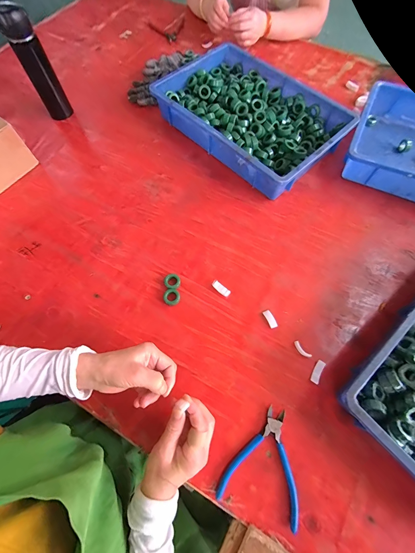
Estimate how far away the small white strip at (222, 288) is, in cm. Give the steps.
Edge pixels: (212, 282), (229, 295)
Real size across the line of sight ≈ 4.1 cm
Apparent size = √((229 - 212)² + (295 - 282)²) = 21 px
Focal length ≈ 250 px
Depth = focal length · real size / apparent size = 250 · 4.1 / 21 = 48.8 cm
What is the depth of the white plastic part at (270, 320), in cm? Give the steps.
Edge pixels: (265, 310), (275, 328)
Real size across the line of sight ≈ 3.9 cm
Apparent size = √((275 - 265)² + (328 - 310)²) = 21 px
Depth = focal length · real size / apparent size = 250 · 3.9 / 21 = 46.4 cm
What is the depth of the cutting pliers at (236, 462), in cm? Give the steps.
Edge pixels: (270, 406), (294, 534)
Real size across the line of sight ≈ 19.9 cm
Apparent size = √((294 - 270)² + (534 - 406)²) = 130 px
Depth = focal length · real size / apparent size = 250 · 19.9 / 130 = 38.3 cm
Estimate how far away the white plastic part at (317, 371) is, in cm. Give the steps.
Edge pixels: (322, 360), (313, 383)
Real size across the line of sight ≈ 4.2 cm
Apparent size = √((322 - 313)² + (383 - 360)²) = 25 px
Depth = focal length · real size / apparent size = 250 · 4.2 / 25 = 42.0 cm
